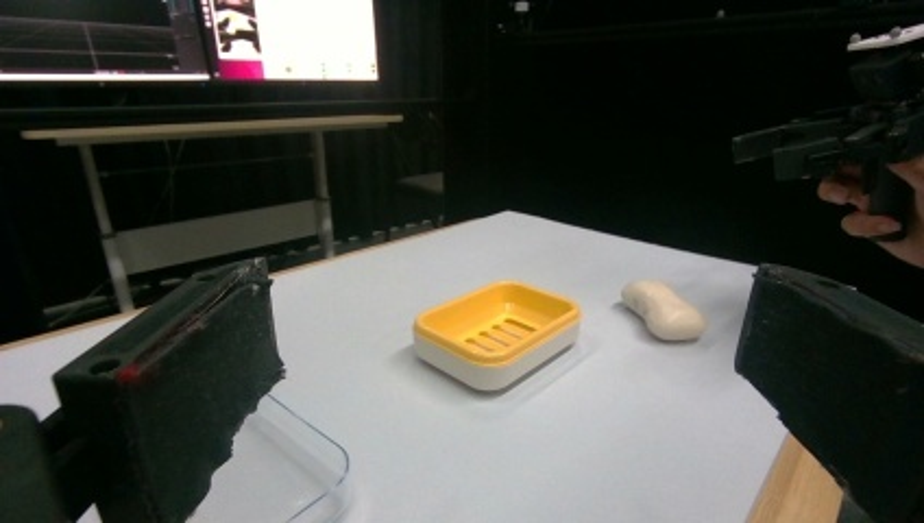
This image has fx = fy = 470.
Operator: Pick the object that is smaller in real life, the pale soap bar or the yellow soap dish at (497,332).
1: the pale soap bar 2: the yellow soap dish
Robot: 1
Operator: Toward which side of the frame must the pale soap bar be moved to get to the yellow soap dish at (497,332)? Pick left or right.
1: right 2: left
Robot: 2
